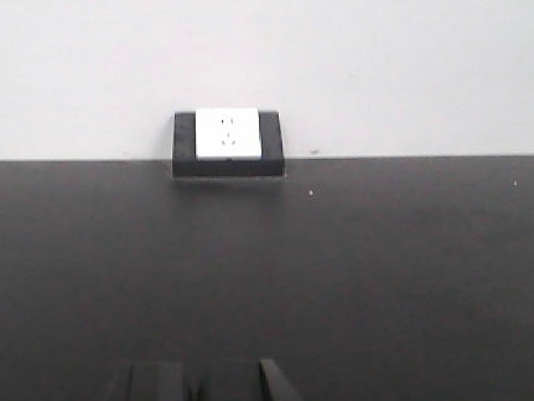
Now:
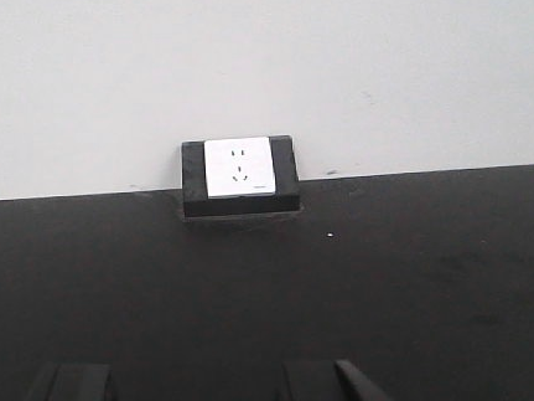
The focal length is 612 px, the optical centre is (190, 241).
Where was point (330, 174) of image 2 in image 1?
[313, 153]
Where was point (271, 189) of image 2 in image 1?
[258, 153]
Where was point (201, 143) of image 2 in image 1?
[192, 112]
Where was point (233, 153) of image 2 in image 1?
[223, 121]
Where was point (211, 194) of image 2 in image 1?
[200, 155]
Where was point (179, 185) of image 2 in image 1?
[169, 153]
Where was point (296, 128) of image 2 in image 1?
[282, 104]
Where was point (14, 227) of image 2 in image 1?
[8, 177]
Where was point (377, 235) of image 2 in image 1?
[355, 195]
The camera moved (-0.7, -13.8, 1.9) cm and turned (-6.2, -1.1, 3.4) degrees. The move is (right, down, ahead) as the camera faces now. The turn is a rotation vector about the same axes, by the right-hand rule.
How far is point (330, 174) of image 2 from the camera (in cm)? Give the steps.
Match in image 1: (313, 153)
Lens distortion: small
With the camera's turn undone = (313, 153) rotated by (6.2, 1.1, -3.4) degrees = (321, 76)
Disparity in y = 76 - 174 = -98 px
Pixels from centre = 76 - 241 = -165 px
Depth = (focal length · move down - pixels from centre · move ahead) / disparity = (612 · (-13.8) - (-165) · 1.9) / (-98) = (-8445.6 - (-313.5)) / (-98) = -8132.1 / (-98) = 83.0 cm
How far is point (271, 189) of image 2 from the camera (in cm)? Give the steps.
Match in image 1: (258, 153)
Lens distortion: small
With the camera's turn undone = (258, 153) rotated by (6.2, 1.1, -3.4) degrees = (264, 79)
Disparity in y = 79 - 189 = -110 px
Pixels from centre = 79 - 241 = -162 px
Depth = (focal length · move down - pixels from centre · move ahead) / disparity = (612 · (-13.8) - (-162) · 1.9) / (-110) = (-8445.6 - (-307.8)) / (-110) = -8137.8 / (-110) = 74.0 cm
